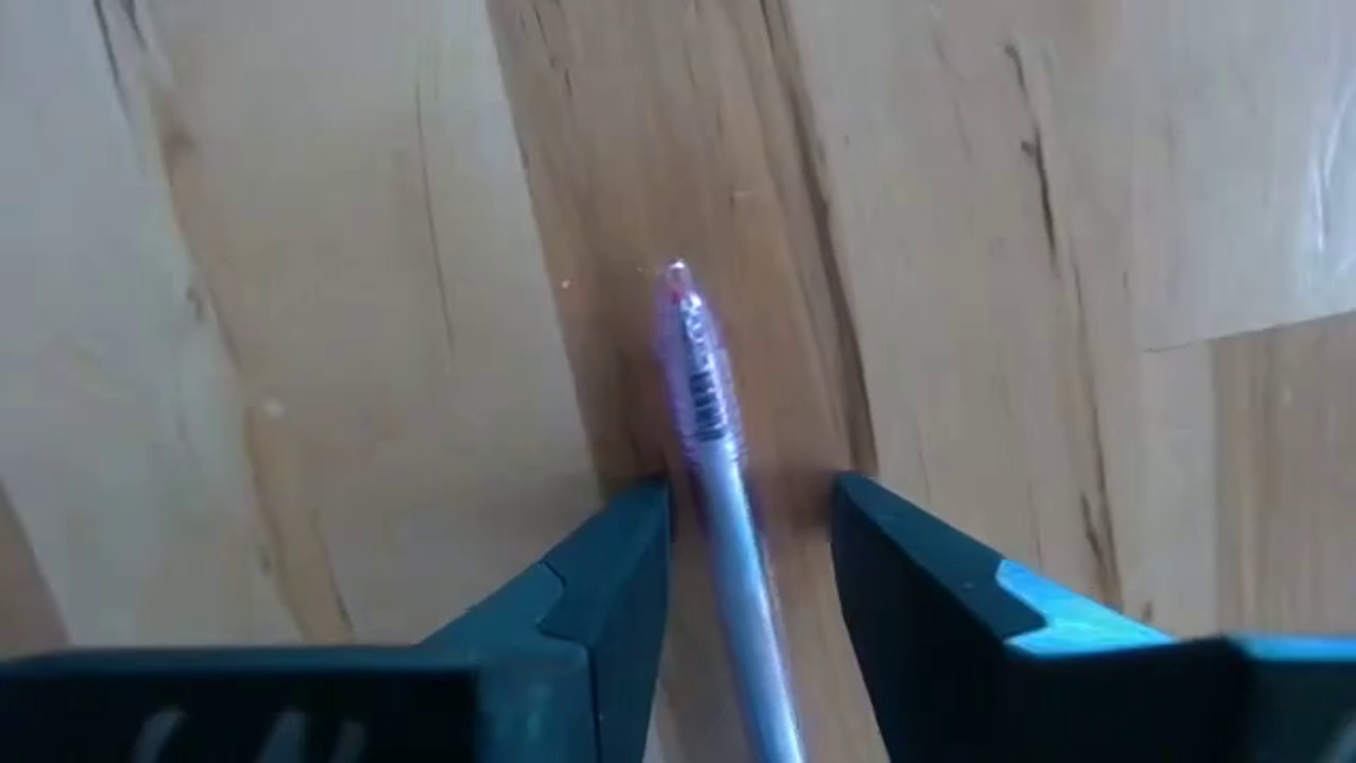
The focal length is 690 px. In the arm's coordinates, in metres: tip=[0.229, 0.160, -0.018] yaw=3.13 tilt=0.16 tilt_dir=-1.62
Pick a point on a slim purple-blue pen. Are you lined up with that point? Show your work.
Slim purple-blue pen: at (706, 414)
Going straight down, the gripper lands at: (756, 499)
Error right in the image ≈ -0.008 m
Error up in the image ≈ 0.016 m
Image right, in the arm's axes = (cos(yaw), sin(yaw)) = (cos(3.13), sin(3.13)) = (-1.000, 0.012)
Image up, in the arm's axes = (-sin(yaw), cos(yaw)) = (-0.012, -1.000)
Move = error right × image right + error up × image up = -0.008 × (-1.000, 0.012) + 0.016 × (-0.012, -1.000) = (0.008, -0.016) m
Goal = tip + move = (0.229, 0.160) + (0.008, -0.016) = (0.237, 0.144) m
Distance to move = √(0.008² + (-0.016)²) = 0.018 m
Lined up (within 0.02 m)? 0.018 < 0.02, so yes
